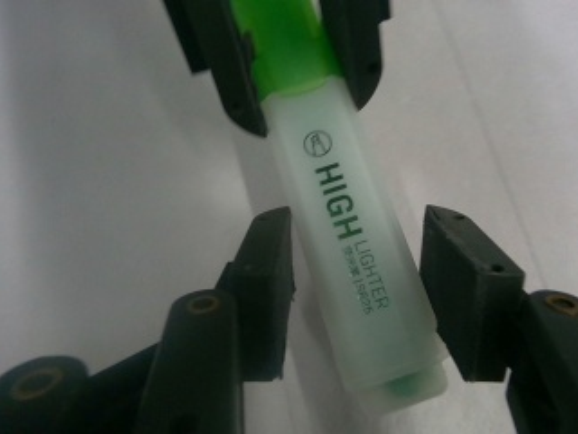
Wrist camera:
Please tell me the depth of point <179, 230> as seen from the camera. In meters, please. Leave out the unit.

0.129

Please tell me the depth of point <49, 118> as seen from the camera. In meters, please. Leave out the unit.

0.137

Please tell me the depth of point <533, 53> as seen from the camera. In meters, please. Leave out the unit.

0.151

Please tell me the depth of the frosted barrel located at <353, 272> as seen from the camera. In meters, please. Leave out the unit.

0.082

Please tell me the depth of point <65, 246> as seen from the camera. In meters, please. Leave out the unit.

0.126

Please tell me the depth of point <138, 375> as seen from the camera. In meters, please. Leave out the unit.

0.063

